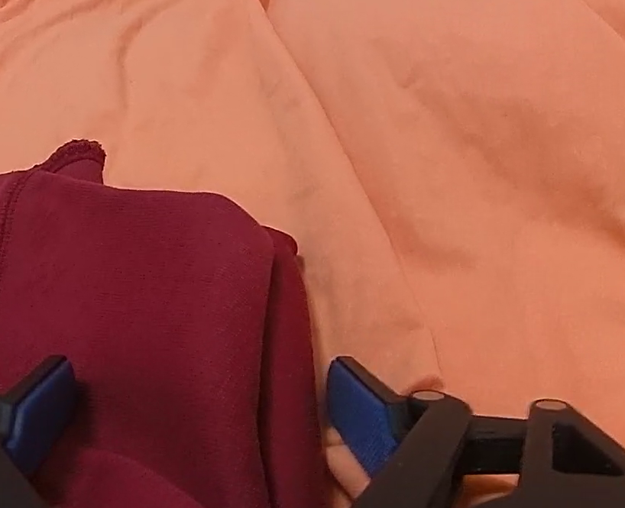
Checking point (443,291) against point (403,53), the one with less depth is point (443,291).
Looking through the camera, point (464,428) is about 3.6 inches away.
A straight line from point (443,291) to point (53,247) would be 4.8 inches long.
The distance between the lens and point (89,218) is 6.4 inches.
